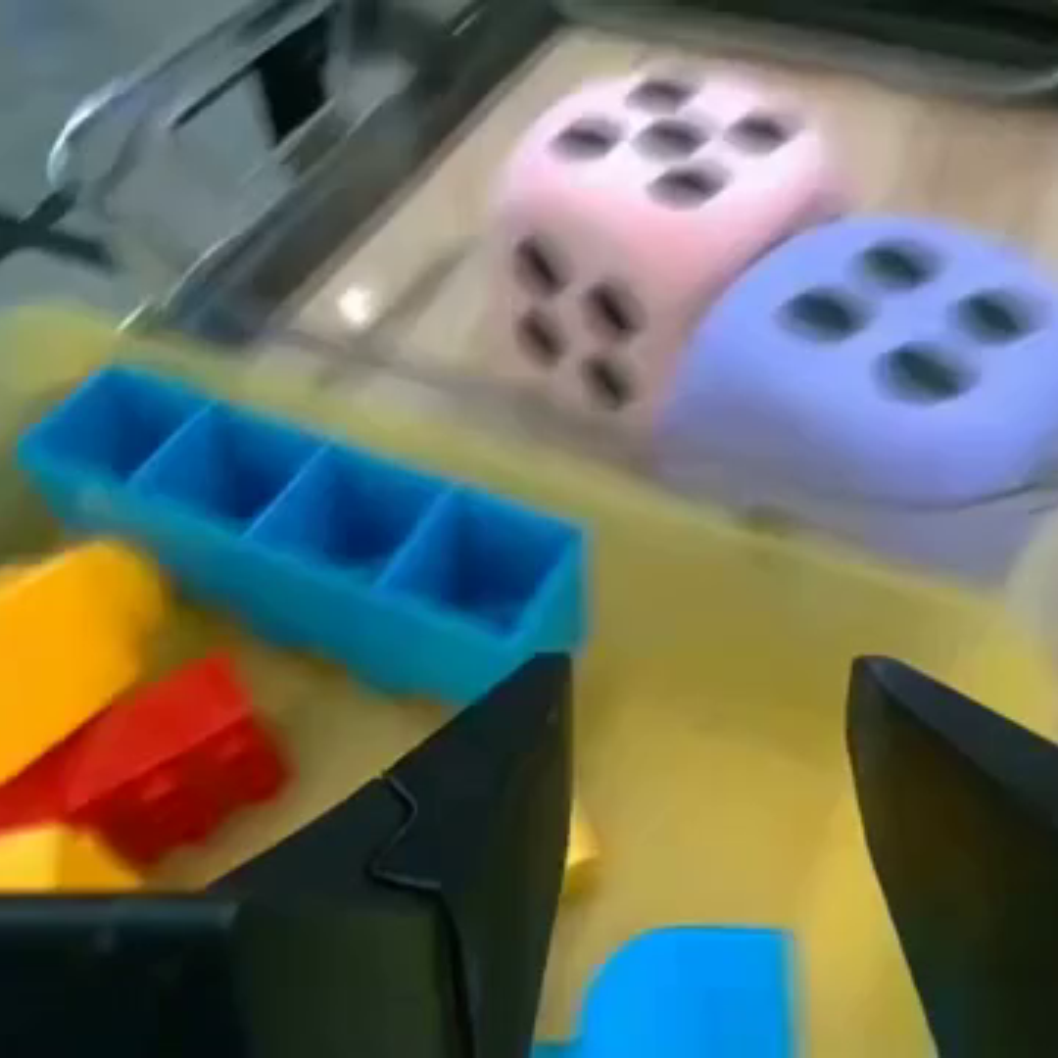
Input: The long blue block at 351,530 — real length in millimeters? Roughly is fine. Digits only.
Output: 130
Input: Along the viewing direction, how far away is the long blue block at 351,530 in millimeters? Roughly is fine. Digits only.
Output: 216
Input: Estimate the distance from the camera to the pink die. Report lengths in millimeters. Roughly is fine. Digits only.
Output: 240
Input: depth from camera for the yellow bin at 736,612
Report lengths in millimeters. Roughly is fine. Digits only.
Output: 209
